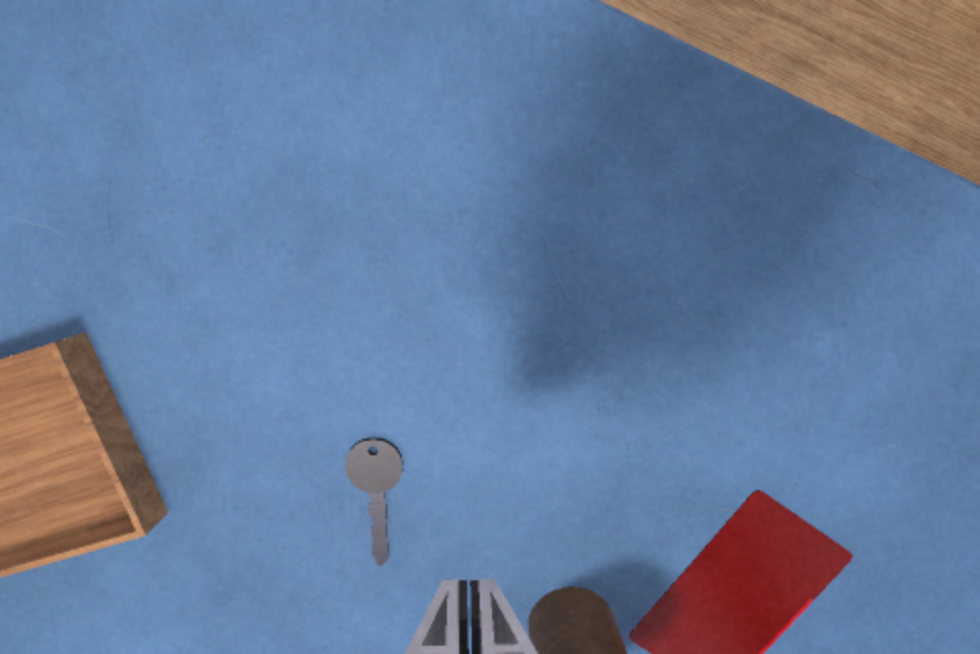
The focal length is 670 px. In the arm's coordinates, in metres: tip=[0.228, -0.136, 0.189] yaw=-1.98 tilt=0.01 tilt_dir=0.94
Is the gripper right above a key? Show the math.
Key: pixel (376, 482)
Spot straight below the gripper: (466, 449)
Offset right in the image ≈ -0.037 m
Offset up in the image ≈ -0.013 m
Image right, in the arm's axes = (cos(yaw), sin(yaw)) = (cos(-1.98), sin(-1.98)) = (-0.398, -0.917)
Image up, in the arm's axes = (-sin(yaw), cos(yaw)) = (0.917, -0.398)
Move = offset right · image right + offset up · image up = -0.037 · (-0.398, -0.917) + (-0.013) · (0.917, -0.398) = (0.003, 0.039) m
New position = tip + move = (0.228, -0.136) + (0.003, 0.039) = (0.231, -0.097) m
Distance to move = √(0.003² + 0.039²) = 0.039 m
Lined up (within 0.02 m)? 0.039 ≥ 0.02, so no
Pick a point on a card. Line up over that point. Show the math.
Card: pixel (741, 593)
Spot straight below the gripper: (466, 449)
Offset right in the image ≈ 0.116 m
Offset up in the image ≈ -0.069 m
Image right, in the arm's axes = (cos(yaw), sin(yaw)) = (cos(-1.98), sin(-1.98)) = (-0.398, -0.917)
Image up, in the arm's axes = (-sin(yaw), cos(yaw)) = (0.917, -0.398)
Move = offset right · image right + offset up · image up = 0.116 · (-0.398, -0.917) + (-0.069) · (0.917, -0.398) = (-0.109, -0.079) m
New position = tip + move = (0.228, -0.136) + (-0.109, -0.079) = (0.119, -0.215) m
Distance to move = √((-0.109)² + (-0.079)²) = 0.135 m
Already lined up (within 0.02 m)? 0.135 ≥ 0.02, so no
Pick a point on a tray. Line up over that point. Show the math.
Tray: pixel (31, 466)
Spot straight below the gripper: (466, 449)
Offset right in the image ≈ -0.177 m
Offset up in the image ≈ -0.002 m
Image right, in the arm's axes = (cos(yaw), sin(yaw)) = (cos(-1.98), sin(-1.98)) = (-0.398, -0.917)
Image up, in the arm's axes = (-sin(yaw), cos(yaw)) = (0.917, -0.398)
Move = offset right · image right + offset up · image up = -0.177 · (-0.398, -0.917) + (-0.002) · (0.917, -0.398) = (0.069, 0.163) m
New position = tip + move = (0.228, -0.136) + (0.069, 0.163) = (0.297, 0.027) m
Distance to move = √(0.069² + 0.163²) = 0.177 m
Already lined up (within 0.02 m)? 0.177 ≥ 0.02, so no
